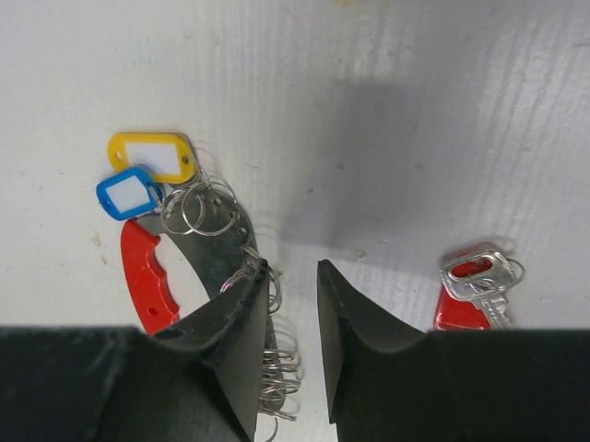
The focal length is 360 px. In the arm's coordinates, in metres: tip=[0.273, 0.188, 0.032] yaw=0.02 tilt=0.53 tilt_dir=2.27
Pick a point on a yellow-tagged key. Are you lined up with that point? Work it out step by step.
Yellow-tagged key: at (164, 154)
Going straight down, the gripper lands at: (304, 248)
Gap right in the picture ≈ -0.066 m
Gap up in the picture ≈ 0.038 m
Picture right, in the arm's axes = (cos(yaw), sin(yaw)) = (cos(0.02), sin(0.02)) = (1.000, 0.020)
Picture up, in the arm's axes = (-sin(yaw), cos(yaw)) = (-0.020, 1.000)
Move = gap right × picture right + gap up × picture up = -0.066 × (1.000, 0.020) + 0.038 × (-0.020, 1.000) = (-0.067, 0.037) m
New position = tip + move = (0.273, 0.188) + (-0.067, 0.037) = (0.206, 0.225) m
Distance to move = √((-0.067)² + 0.037²) = 0.077 m
Lined up (within 0.02 m)? 0.077 ≥ 0.02, so no
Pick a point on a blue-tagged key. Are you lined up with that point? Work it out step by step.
Blue-tagged key: at (130, 193)
Going straight down, the gripper lands at: (304, 248)
Gap right in the picture ≈ -0.089 m
Gap up in the picture ≈ 0.016 m
Picture right, in the arm's axes = (cos(yaw), sin(yaw)) = (cos(0.02), sin(0.02)) = (1.000, 0.020)
Picture up, in the arm's axes = (-sin(yaw), cos(yaw)) = (-0.020, 1.000)
Move = gap right × picture right + gap up × picture up = -0.089 × (1.000, 0.020) + 0.016 × (-0.020, 1.000) = (-0.089, 0.014) m
New position = tip + move = (0.273, 0.188) + (-0.089, 0.014) = (0.184, 0.202) m
Distance to move = √((-0.089)² + 0.014²) = 0.090 m
Lined up (within 0.02 m)? 0.090 ≥ 0.02, so no
